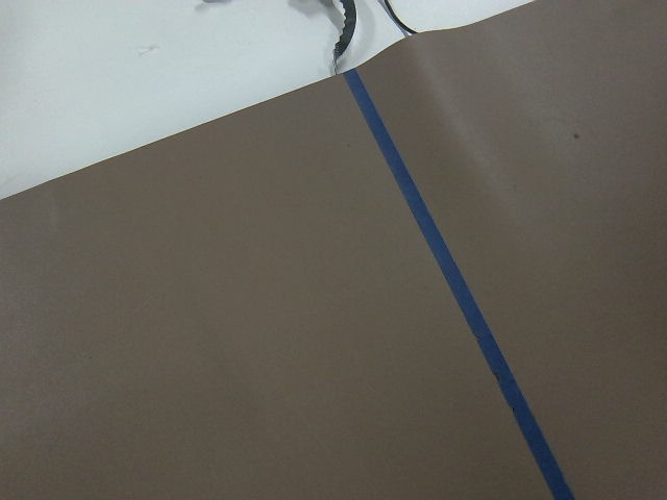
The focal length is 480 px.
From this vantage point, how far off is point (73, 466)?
approximately 29.2 cm

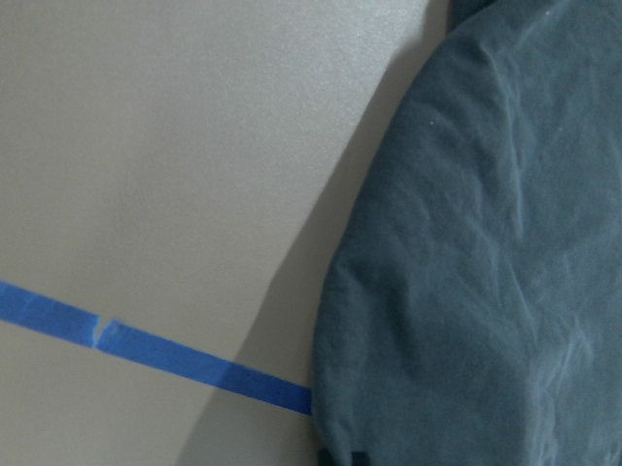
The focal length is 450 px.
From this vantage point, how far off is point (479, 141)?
approximately 18.2 cm

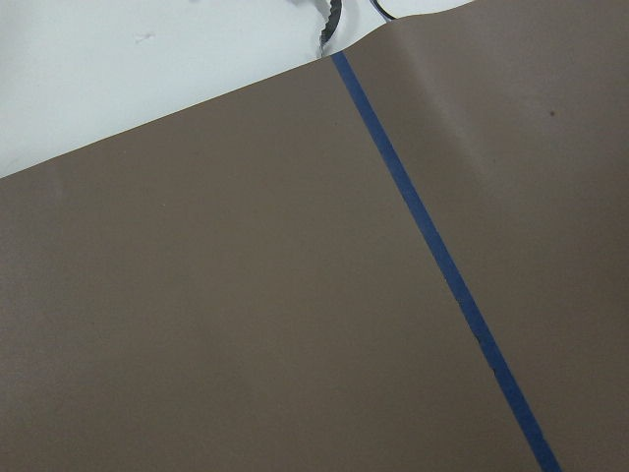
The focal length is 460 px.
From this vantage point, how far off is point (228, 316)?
approximately 30.6 cm

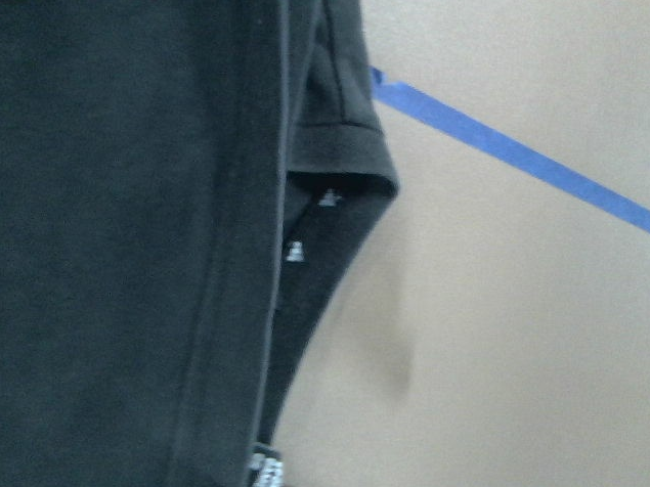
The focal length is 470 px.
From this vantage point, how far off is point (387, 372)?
approximately 17.5 cm

